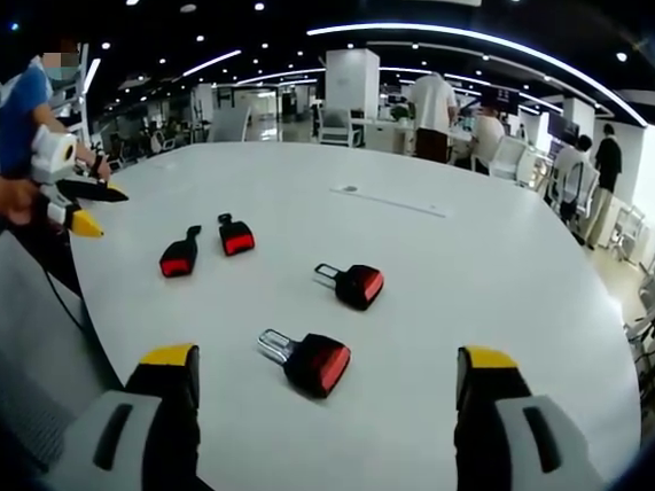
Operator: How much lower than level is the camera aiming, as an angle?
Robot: 33 degrees
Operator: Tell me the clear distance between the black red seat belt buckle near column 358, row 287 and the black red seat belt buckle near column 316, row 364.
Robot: 71 mm
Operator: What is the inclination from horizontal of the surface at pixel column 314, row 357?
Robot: 7 degrees
